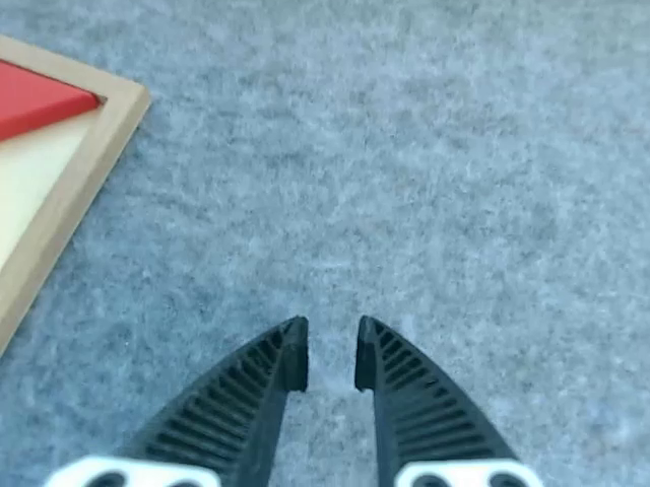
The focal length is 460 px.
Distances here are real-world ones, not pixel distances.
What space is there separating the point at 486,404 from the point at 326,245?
0.076 metres

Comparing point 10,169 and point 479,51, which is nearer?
point 10,169

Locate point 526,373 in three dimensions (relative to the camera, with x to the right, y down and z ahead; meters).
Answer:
(0.064, 0.044, 0.154)

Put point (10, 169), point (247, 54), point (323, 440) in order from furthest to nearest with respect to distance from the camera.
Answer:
point (247, 54)
point (10, 169)
point (323, 440)

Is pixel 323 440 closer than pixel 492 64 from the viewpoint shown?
Yes

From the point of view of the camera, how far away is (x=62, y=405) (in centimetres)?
14.5

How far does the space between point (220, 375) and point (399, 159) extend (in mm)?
111

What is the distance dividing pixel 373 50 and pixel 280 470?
0.162 meters

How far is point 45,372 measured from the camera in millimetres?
147

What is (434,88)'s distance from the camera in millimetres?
188

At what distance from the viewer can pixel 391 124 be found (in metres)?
0.181

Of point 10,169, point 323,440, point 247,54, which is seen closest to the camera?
point 323,440

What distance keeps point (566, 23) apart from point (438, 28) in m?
0.058

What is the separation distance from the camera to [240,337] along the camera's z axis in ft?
0.505

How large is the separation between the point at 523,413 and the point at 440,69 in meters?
0.136

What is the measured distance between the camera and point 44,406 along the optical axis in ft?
0.473

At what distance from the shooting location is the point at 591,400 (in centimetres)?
15.2

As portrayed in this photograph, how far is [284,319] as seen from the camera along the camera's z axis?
0.156 metres

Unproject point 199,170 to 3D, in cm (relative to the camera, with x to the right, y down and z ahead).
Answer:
(-5.1, -2.7, 17.2)

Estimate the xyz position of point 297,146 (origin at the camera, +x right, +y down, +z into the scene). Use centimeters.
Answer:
(-1.5, -3.8, 17.6)

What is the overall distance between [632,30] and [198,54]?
0.190 m

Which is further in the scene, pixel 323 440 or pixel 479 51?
pixel 479 51

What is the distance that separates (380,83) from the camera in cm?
18.7
